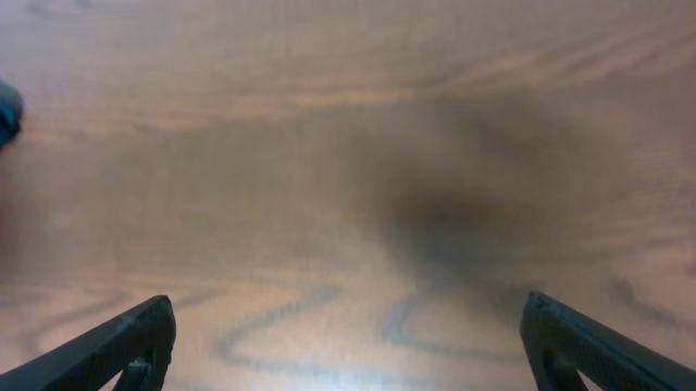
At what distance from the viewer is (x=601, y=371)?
67 millimetres

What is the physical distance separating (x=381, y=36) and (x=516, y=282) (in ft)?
0.928

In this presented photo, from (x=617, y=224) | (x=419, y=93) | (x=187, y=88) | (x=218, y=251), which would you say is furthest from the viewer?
(x=187, y=88)

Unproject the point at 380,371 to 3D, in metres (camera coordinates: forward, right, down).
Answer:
(0.262, 0.026, 0.133)

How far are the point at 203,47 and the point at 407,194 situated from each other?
0.313 m

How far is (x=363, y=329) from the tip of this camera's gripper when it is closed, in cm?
19.5

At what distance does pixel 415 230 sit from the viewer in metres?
0.297

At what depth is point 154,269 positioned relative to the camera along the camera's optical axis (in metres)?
0.327

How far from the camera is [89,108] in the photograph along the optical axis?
0.424 metres

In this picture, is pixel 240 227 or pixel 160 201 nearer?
pixel 240 227

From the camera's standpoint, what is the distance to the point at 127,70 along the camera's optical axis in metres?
0.438

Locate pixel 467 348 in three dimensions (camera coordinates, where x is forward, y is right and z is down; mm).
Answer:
(258, 90, 114)

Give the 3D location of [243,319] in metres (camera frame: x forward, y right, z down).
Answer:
(0.295, -0.085, 0.106)

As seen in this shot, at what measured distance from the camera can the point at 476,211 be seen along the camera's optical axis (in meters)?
0.295

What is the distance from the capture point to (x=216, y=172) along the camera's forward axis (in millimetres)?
356

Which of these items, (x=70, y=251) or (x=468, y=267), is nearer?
(x=468, y=267)

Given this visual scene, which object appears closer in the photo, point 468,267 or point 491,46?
point 468,267

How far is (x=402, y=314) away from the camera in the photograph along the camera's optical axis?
0.901 feet

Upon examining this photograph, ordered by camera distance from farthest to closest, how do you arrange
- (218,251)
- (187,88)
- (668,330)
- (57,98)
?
(57,98)
(187,88)
(218,251)
(668,330)

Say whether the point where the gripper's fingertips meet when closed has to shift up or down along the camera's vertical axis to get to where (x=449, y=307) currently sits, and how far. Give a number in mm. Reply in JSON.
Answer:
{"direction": "down", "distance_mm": 53}

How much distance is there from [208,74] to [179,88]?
3.7 cm

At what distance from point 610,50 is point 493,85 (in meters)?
0.113

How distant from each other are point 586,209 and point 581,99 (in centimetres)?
10.6

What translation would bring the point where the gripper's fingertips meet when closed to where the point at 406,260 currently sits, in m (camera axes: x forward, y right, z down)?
(0.195, 0.051, 0.020)

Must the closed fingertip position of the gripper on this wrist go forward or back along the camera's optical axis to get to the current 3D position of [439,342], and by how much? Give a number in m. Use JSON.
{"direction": "forward", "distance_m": 0.168}

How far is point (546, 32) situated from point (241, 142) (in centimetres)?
32.7

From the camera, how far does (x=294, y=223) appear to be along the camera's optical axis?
31.9cm
